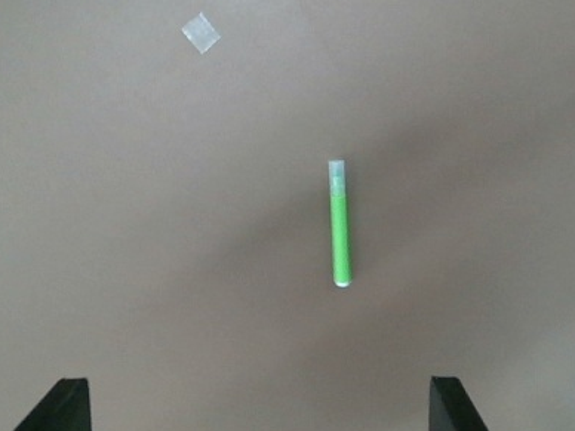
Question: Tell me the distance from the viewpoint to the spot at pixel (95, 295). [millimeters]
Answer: 606 mm

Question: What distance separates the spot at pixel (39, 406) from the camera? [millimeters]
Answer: 135 mm

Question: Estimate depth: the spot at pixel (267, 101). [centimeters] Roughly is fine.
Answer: 55 cm

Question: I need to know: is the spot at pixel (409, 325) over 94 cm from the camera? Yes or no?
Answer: no

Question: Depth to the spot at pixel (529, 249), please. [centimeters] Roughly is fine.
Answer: 59 cm

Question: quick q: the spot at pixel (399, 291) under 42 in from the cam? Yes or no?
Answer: yes

